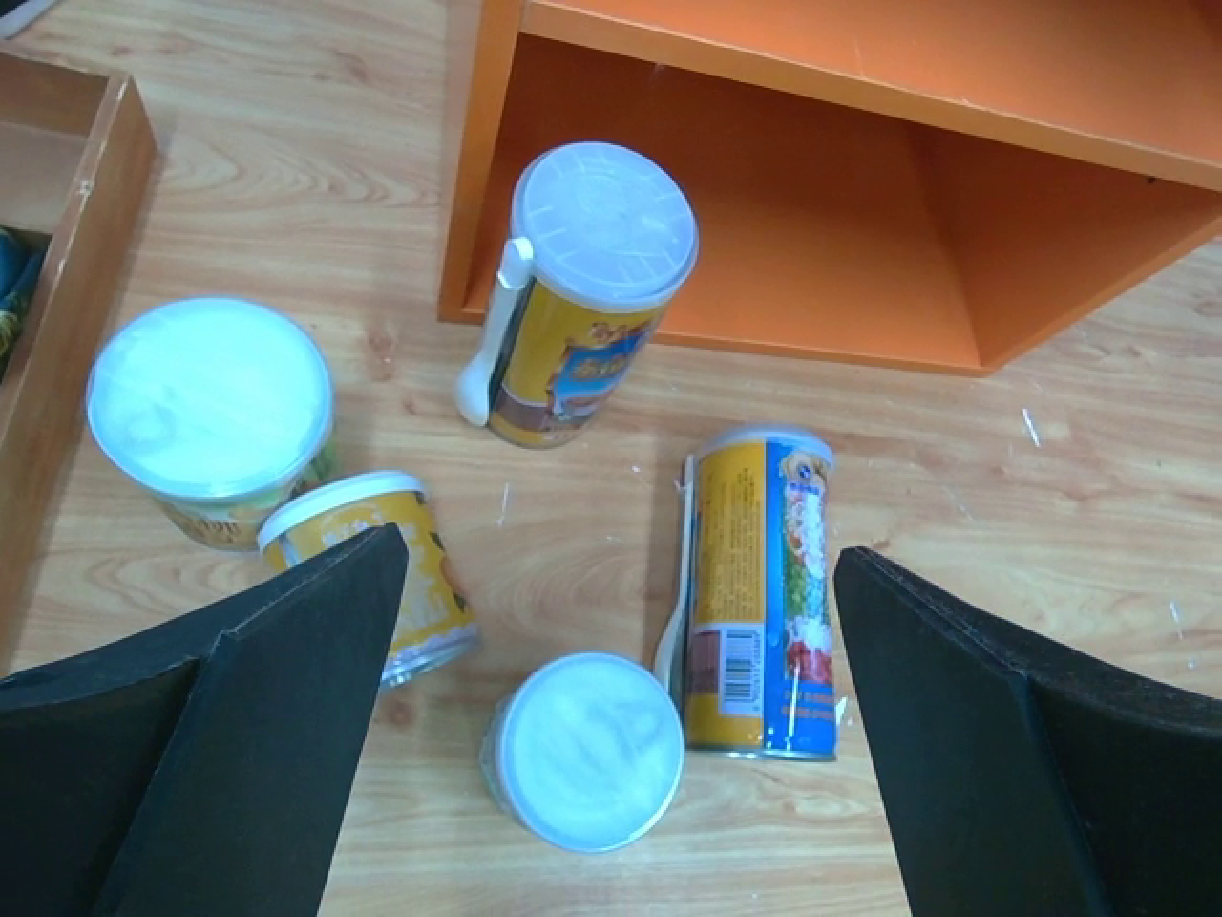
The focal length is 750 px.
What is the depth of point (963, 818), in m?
0.09
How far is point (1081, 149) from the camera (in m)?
0.29
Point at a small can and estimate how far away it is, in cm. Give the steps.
Pixel: (753, 581)
Endpoints: (751, 426), (753, 755)
Span in pixels = √((753 - 751)² + (755 - 426)²) = 329 px
Real span ≈ 14.1 cm
Distance = focal length · real span / span in pixels = 750 · 14.1 / 329 = 32.1 cm
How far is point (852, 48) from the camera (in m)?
0.25
